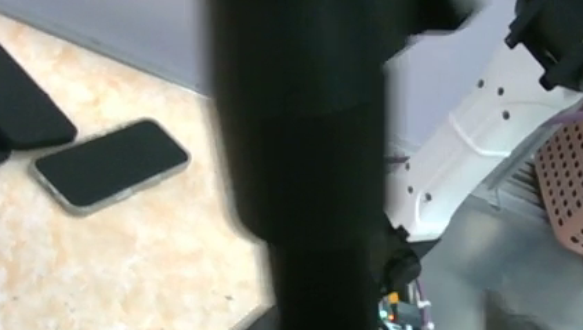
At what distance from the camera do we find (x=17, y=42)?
0.723 metres

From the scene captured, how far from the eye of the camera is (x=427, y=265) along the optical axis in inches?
29.39

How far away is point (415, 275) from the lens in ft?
1.873

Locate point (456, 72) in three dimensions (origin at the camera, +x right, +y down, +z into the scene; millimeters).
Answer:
(230, -128, 817)

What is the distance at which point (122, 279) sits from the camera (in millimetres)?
570

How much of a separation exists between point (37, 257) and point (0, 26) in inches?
12.03

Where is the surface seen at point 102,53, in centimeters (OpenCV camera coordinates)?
(-21.9, -13.0, 77.3)

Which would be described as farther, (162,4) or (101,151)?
(162,4)

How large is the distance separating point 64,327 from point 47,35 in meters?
0.373

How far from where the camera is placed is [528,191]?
0.975 meters

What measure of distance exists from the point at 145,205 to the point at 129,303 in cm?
11.7

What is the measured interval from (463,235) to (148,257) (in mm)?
439

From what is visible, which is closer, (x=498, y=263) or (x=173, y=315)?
(x=173, y=315)

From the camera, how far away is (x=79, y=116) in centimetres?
68.5

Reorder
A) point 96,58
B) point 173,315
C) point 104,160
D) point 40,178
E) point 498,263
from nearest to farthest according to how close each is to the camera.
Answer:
point 173,315 → point 40,178 → point 104,160 → point 96,58 → point 498,263

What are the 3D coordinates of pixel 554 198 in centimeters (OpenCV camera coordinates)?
(43.3, 5.2, 92.9)

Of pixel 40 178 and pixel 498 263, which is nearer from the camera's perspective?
pixel 40 178

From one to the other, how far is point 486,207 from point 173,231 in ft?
1.618

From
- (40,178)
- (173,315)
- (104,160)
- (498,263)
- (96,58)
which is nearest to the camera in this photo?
(173,315)

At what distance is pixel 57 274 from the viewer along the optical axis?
1.800ft

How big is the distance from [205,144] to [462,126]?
1.130ft

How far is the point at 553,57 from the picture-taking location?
16.86 inches

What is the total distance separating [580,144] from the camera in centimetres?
89.8
